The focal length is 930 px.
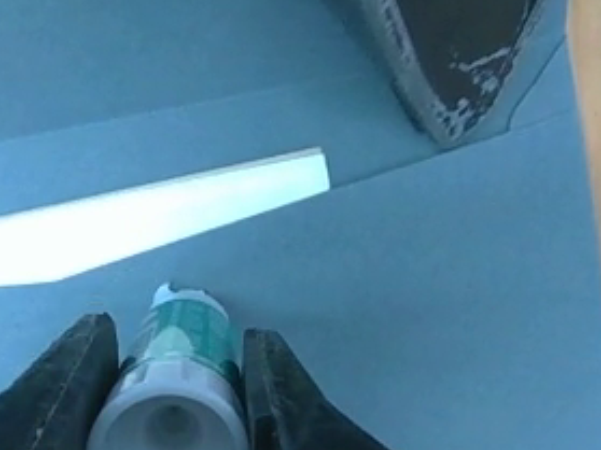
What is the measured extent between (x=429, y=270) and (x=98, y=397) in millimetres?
88

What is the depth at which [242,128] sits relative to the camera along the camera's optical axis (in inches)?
7.22

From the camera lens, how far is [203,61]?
18.1 centimetres

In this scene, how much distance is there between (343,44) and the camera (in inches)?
7.28

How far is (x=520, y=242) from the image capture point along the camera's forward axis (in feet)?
0.63

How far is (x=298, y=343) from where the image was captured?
0.616ft

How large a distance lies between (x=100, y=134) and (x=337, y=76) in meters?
0.05

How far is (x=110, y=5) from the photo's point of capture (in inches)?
6.99

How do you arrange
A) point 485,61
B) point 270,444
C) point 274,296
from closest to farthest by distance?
point 270,444 < point 485,61 < point 274,296

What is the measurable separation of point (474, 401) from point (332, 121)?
65 millimetres

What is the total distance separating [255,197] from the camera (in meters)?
0.18

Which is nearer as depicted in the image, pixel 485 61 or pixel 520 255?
pixel 485 61

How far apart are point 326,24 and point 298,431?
107mm

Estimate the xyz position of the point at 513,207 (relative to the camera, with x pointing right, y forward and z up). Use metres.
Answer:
(0.043, 0.192, 0.003)

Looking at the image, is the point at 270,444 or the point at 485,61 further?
the point at 485,61

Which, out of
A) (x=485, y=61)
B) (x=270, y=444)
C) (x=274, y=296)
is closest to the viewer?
(x=270, y=444)

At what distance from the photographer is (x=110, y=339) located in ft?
0.47

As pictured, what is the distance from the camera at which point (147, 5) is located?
179 millimetres

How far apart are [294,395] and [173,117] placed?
0.09 meters

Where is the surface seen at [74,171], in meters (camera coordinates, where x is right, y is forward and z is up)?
(-0.045, 0.179, 0.011)

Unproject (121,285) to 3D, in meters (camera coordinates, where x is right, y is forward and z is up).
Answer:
(-0.036, 0.181, -0.012)

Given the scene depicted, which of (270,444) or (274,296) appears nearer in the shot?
(270,444)

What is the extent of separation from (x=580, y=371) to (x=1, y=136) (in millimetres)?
127
